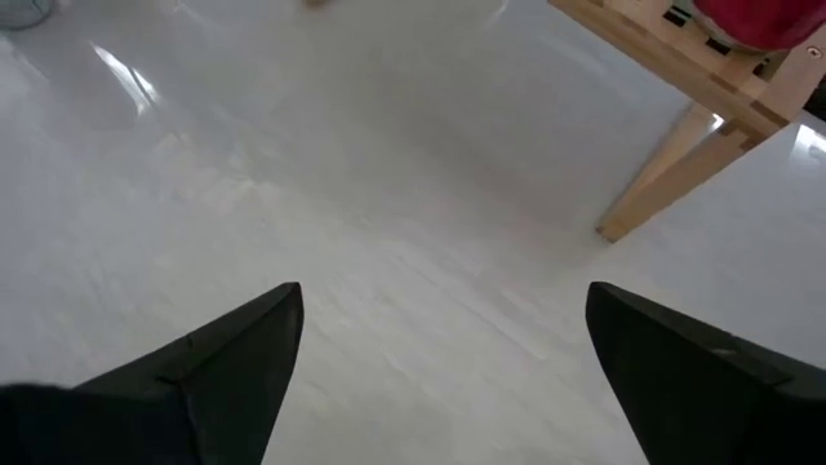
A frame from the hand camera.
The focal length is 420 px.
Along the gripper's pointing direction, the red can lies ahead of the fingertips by 13.5 centimeters.
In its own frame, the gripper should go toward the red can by 16.6 centimeters to the right and 8.0 centimeters up.
